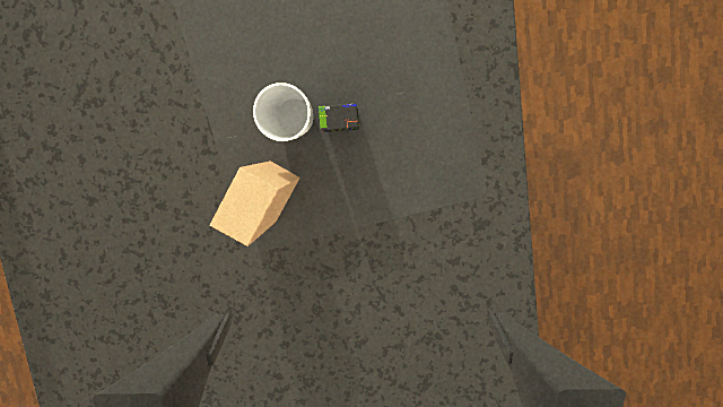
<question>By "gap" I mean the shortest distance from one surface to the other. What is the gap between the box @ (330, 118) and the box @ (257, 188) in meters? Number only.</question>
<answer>0.053</answer>
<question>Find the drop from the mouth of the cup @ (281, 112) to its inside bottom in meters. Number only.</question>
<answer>0.063</answer>
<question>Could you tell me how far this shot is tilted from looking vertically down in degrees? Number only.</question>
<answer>8</answer>
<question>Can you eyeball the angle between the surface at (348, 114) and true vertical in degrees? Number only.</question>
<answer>90</answer>
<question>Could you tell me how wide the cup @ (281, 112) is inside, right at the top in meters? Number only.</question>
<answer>0.044</answer>
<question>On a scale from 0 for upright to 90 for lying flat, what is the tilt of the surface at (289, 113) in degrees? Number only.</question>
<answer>90</answer>
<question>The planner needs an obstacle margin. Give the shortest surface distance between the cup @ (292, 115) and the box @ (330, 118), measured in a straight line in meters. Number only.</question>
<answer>0.007</answer>
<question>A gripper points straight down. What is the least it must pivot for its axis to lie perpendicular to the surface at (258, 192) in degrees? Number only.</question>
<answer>0</answer>
